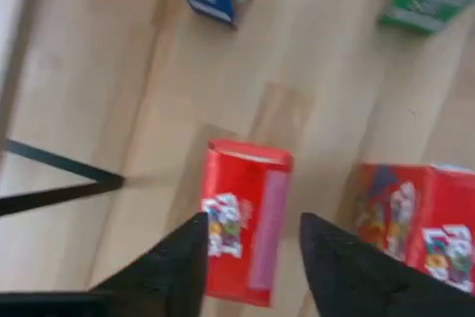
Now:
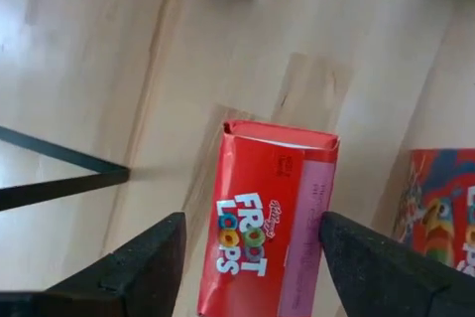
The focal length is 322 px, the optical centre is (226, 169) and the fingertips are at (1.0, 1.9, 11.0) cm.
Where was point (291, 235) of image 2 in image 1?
[258, 226]
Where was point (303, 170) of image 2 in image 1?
[267, 178]
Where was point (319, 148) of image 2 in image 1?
[278, 162]
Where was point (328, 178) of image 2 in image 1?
[284, 184]
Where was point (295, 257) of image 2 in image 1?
[262, 243]
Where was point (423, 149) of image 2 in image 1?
[370, 162]
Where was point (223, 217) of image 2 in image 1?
[208, 212]
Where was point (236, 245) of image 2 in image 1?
[218, 234]
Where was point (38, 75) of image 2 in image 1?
[43, 93]
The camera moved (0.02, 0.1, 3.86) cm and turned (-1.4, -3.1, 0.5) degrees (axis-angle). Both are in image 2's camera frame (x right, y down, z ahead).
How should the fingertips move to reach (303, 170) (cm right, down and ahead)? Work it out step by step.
Same point in image 1: (267, 178)
Lens distortion: small, but the point shifts too little to triangulate reliably
Depth ~ 10.5 cm
Right of the camera = (x - centre x) * depth / focal length = (303 - 226) * 10.5 / 322 = 2.5 cm
Down from the camera = (y - centre y) * depth / focal length = (170 - 169) * 10.5 / 322 = 0.0 cm
From the fingertips = (right, down, depth) - fingertips = (2.5, 0.0, 10.5) - (1.0, 1.9, 11.0) = (1.5, -1.9, -0.5) cm
Is that point where the fingertips would close? no
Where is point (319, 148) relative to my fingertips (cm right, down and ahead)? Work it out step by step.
Same point in image 1: (278, 162)
Lens distortion: small
Corrected for the turn = (278, 162) rotated by (1.4, 3.1, -0.5) degrees = (296, 153)
Disparity in x = 296 - 319 = -23 px
Pixels from centre = 296 - 226 = 70 px
Depth = (focal length * move right - pixels from centre * move ahead) / disparity = (322 * 0.02 - 70 * 3.86) / (-23) = (6.44 - 270.2) / (-23) = -263.76 / (-23) = 11.5 cm
Right of the camera = (x - centre x) * depth / focal length = (319 - 226) * 11.5 / 322 = 3.3 cm
Down from the camera = (y - centre y) * depth / focal length = (148 - 169) * 11.5 / 322 = -0.8 cm
From the fingertips = (right, down, depth) - fingertips = (3.3, -0.8, 11.5) - (1.0, 1.9, 11.0) = (2.3, -2.7, 0.5) cm
Is that point where the fingertips would close? no
